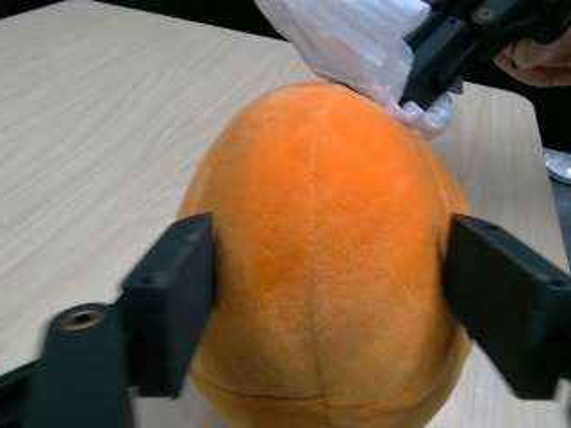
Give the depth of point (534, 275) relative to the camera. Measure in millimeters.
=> ~67 millimeters
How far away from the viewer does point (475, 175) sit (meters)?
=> ~0.296 meters
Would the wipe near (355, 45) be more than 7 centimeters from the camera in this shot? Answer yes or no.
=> yes
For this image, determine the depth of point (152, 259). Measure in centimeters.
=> ~7.4 centimeters
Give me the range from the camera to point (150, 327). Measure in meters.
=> ~0.066 meters
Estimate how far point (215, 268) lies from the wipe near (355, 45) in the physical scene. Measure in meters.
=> ~0.093 meters
